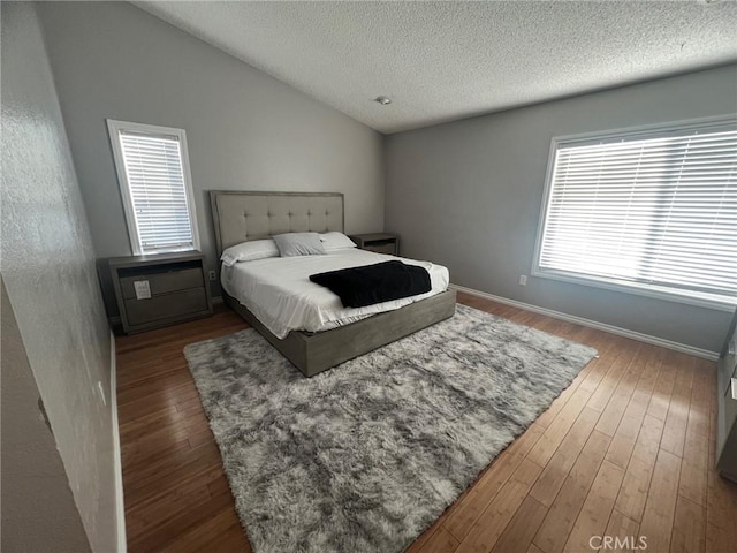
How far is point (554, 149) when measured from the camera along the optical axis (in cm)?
298

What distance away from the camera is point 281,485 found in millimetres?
1307

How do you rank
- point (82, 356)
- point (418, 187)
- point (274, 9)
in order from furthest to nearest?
point (418, 187) → point (274, 9) → point (82, 356)

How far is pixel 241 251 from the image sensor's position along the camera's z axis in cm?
310

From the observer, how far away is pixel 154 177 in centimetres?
289

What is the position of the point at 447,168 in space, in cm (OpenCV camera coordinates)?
(108, -147, 393)

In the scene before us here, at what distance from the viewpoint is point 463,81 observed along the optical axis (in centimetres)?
278

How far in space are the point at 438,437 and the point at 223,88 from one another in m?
3.82

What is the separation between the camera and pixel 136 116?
2.69 meters

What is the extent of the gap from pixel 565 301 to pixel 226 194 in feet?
12.9

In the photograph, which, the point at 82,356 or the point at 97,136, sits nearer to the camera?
the point at 82,356

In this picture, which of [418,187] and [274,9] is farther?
[418,187]

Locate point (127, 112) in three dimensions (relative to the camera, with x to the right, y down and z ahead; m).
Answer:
(-2.22, -1.51, 2.65)

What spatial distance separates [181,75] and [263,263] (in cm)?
202

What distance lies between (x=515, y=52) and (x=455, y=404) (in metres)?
2.70

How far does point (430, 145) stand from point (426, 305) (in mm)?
2531

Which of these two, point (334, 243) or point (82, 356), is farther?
point (334, 243)

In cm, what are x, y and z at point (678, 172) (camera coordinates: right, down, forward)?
(258, -87, 238)

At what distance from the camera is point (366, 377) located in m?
2.09

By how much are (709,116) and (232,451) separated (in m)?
3.97

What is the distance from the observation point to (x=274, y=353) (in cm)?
239

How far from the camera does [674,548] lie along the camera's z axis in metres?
1.12

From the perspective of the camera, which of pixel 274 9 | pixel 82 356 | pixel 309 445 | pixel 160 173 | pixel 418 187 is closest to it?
pixel 82 356
